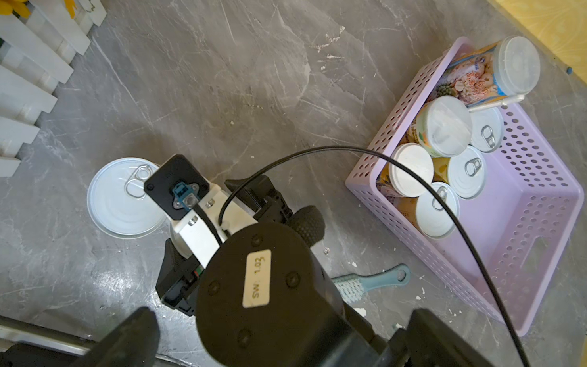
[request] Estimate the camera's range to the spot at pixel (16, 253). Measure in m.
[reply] 0.268
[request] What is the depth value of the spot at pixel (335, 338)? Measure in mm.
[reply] 97
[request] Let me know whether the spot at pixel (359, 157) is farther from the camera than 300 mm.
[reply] yep
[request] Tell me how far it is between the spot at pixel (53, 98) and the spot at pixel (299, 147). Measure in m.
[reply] 0.292
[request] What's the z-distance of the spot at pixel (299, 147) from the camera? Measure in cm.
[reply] 38.0
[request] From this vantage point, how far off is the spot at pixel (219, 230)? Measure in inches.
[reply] 7.5
